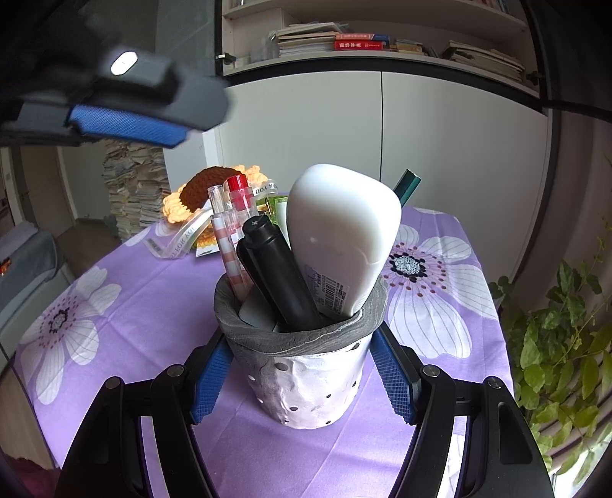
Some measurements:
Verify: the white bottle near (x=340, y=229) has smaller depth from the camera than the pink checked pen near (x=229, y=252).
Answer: yes
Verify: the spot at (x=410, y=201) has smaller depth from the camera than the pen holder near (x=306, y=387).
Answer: no
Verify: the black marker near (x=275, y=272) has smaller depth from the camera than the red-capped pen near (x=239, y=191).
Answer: yes
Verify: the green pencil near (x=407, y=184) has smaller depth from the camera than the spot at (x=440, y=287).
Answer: yes
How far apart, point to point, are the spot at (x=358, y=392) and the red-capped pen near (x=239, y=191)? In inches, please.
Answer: about 5.7 in
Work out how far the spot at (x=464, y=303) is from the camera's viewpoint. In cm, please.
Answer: about 20.4 cm
